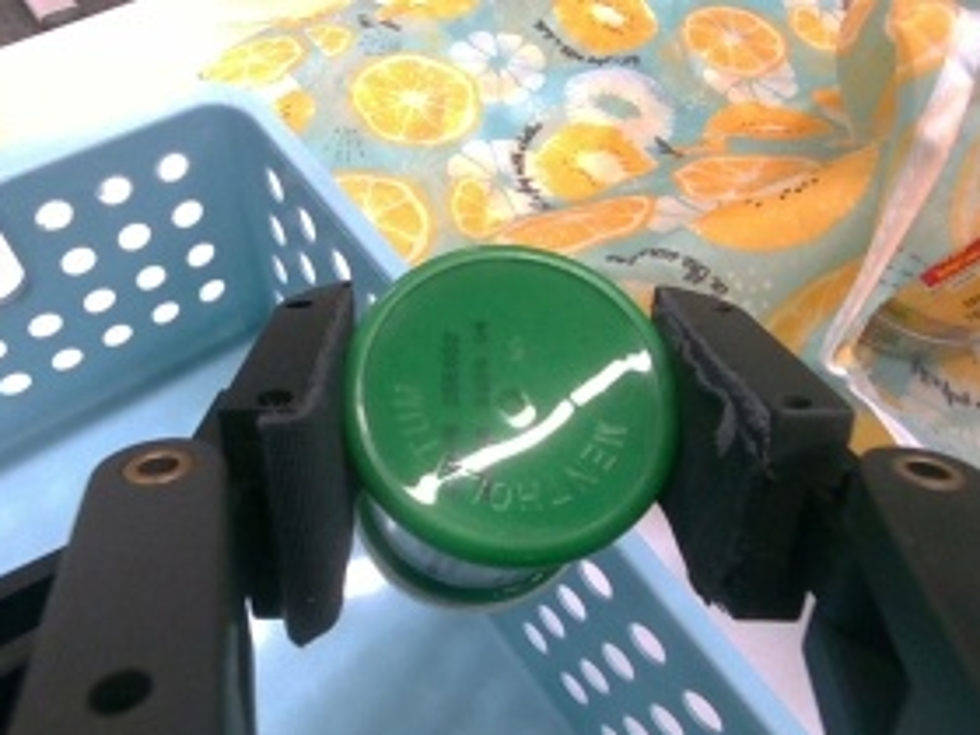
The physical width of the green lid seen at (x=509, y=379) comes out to 3.6 cm.
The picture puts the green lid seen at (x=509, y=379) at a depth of 8.2 cm.
